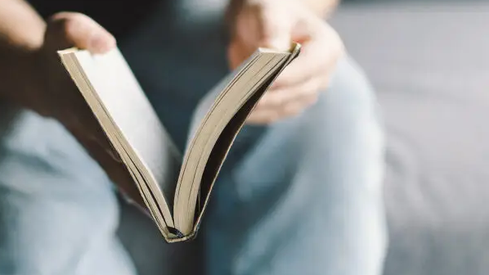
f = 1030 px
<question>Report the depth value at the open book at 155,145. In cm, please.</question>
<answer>72.3 centimeters</answer>
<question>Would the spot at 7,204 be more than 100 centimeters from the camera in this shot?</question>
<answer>no</answer>
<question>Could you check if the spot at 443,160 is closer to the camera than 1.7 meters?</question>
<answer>yes</answer>
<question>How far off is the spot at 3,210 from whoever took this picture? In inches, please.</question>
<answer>31.6 inches</answer>
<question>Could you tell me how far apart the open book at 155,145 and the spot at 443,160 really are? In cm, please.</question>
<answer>36.5 centimeters</answer>
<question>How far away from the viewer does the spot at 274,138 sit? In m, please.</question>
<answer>0.864 meters</answer>
